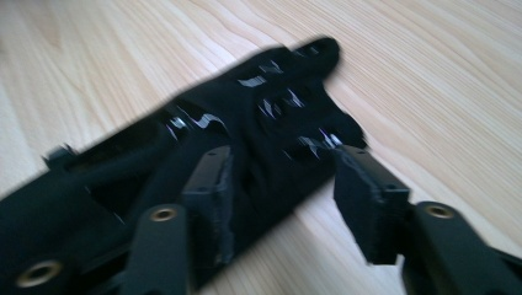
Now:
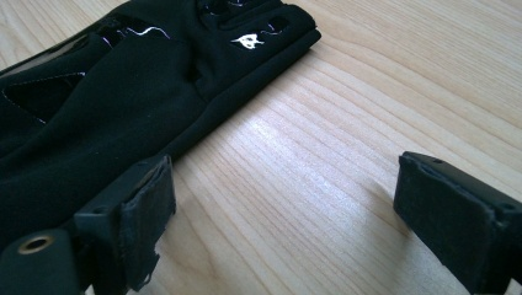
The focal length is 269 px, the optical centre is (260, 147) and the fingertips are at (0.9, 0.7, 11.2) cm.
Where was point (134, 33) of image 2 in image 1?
[198, 126]
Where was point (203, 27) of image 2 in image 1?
[259, 126]
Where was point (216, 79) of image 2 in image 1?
[268, 187]
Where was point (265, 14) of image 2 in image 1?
[318, 122]
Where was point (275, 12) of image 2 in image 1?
[327, 121]
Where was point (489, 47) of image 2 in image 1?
out of view
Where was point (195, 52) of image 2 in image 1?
[251, 153]
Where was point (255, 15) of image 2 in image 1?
[308, 122]
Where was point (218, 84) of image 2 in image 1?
[269, 194]
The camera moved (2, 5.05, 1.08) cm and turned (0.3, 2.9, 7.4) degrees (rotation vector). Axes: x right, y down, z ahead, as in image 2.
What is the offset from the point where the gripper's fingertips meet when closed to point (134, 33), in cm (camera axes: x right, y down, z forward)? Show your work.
In image 1: (198, 126)
Lens distortion: small
Without the rotation = (198, 126) rotated by (-0.3, -2.9, -7.4) degrees = (181, 136)
Disparity in y = 136 - 33 = 103 px
Pixels from centre = 136 - 147 = -11 px
Depth = (focal length * move down - pixels from centre * move ahead) / disparity = (269 * 5.05 - (-11) * 1.08) / 103 = (1358.45 - (-11.88)) / 103 = 1370.33 / 103 = 13.3 cm
Right of the camera = (x - centre x) * depth / focal length = (134 - 260) * 13.3 / 269 = -6.2 cm
Down from the camera = (y - centre y) * depth / focal length = (33 - 147) * 13.3 / 269 = -5.6 cm
Offset = (right, down, depth) - fingertips = (-6.2, -5.6, 13.3) - (0.9, 0.7, 11.2) = (-7.1, -6.3, 2.1) cm
Would closing now pinch that exact spot? no
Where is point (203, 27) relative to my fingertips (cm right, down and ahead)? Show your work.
In image 1: (259, 126)
Lens distortion: small
Without the rotation = (259, 126) rotated by (-0.3, -2.9, -7.4) degrees = (243, 129)
Disparity in y = 129 - 27 = 102 px
Pixels from centre = 129 - 147 = -18 px
Depth = (focal length * move down - pixels from centre * move ahead) / disparity = (269 * 5.05 - (-18) * 1.08) / 102 = (1358.45 - (-19.44)) / 102 = 1377.89 / 102 = 13.5 cm
Right of the camera = (x - centre x) * depth / focal length = (203 - 260) * 13.5 / 269 = -2.9 cm
Down from the camera = (y - centre y) * depth / focal length = (27 - 147) * 13.5 / 269 = -6.0 cm
Offset = (right, down, depth) - fingertips = (-2.9, -6.0, 13.5) - (0.9, 0.7, 11.2) = (-3.8, -6.7, 2.3) cm
Would closing now pinch that exact spot? no
